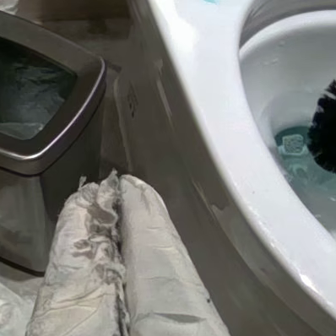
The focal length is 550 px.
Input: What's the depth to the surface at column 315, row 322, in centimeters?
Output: 40 centimeters
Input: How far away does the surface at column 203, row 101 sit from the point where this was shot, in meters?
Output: 0.47 meters
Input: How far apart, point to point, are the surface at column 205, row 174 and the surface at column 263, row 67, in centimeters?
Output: 22 centimeters
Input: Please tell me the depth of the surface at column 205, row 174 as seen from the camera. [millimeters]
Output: 451 millimeters
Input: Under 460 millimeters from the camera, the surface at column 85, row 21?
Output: nope
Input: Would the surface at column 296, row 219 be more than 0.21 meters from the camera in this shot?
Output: yep
